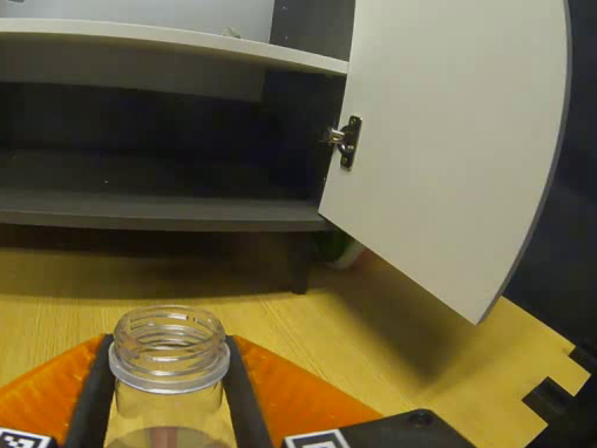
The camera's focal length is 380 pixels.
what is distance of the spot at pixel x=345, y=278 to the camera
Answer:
~0.605 m.
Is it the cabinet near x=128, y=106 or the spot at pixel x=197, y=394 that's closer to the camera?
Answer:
The spot at pixel x=197, y=394.
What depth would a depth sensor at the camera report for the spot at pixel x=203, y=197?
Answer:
~0.431 m.
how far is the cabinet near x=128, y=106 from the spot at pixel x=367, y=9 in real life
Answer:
~0.389 m.
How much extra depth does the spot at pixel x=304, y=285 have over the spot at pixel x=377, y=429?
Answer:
~0.445 m.
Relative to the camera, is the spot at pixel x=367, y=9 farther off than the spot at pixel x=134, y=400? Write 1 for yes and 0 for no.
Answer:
1
